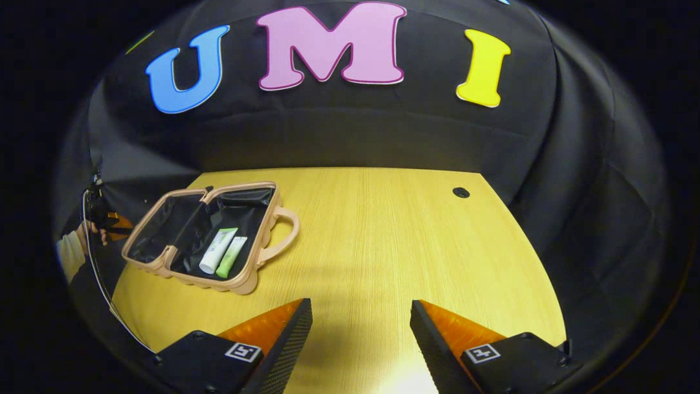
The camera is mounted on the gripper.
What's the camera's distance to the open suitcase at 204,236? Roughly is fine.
Depth: 42 cm.
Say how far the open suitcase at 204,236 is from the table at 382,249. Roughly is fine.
roughly 43 cm
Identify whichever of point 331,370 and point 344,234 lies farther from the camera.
Point 344,234 is the more distant one.
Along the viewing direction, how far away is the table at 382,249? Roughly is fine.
About 41 cm from the camera.
